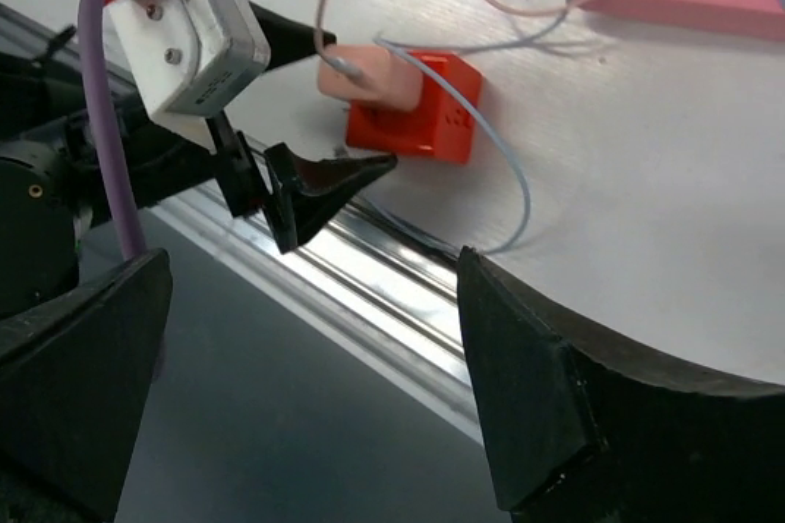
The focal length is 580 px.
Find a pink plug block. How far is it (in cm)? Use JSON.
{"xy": [393, 82], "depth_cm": 29.2}
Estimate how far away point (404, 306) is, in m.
0.385
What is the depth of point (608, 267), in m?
0.321
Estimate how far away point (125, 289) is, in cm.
11.8
